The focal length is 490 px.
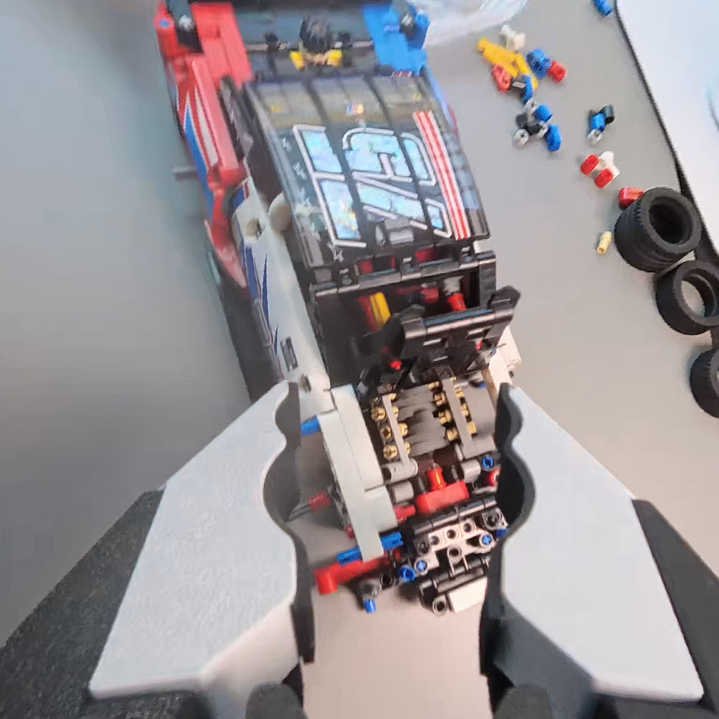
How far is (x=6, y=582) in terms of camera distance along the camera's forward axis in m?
0.183

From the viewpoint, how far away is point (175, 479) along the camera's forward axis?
9.5 cm

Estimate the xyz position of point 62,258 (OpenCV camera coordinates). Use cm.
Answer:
(-12.5, -3.9, 23.1)

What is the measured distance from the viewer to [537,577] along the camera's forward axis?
0.069 meters

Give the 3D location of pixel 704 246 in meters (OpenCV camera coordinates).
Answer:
(0.222, -0.070, 0.307)

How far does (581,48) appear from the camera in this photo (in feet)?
1.108

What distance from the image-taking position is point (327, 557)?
204 mm

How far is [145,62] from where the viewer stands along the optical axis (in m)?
0.271

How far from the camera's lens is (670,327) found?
28.0cm

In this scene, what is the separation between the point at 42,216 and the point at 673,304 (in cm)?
31.8

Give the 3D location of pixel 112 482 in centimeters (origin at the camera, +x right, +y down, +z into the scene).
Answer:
(-9.9, 5.2, 20.2)

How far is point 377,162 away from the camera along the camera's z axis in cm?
19.1

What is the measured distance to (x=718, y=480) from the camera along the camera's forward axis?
0.251 metres
